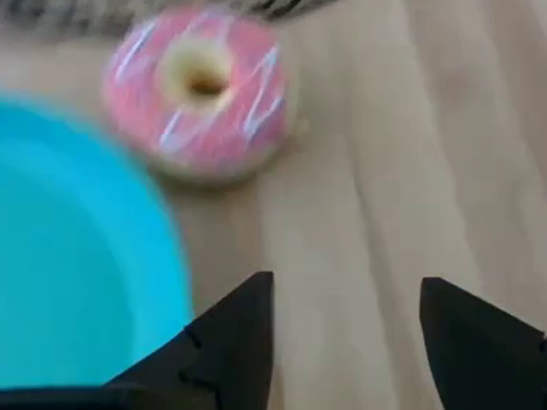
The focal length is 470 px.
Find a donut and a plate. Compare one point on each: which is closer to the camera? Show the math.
Donut: pixel (197, 88), depth ≈ 21.2 cm
Plate: pixel (16, 280), depth ≈ 19.1 cm
Comparison: 19.1 < 21.2
Closer to the camera: plate
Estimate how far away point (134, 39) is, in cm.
20.6
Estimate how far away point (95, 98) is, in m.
0.227
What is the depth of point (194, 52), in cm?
20.9
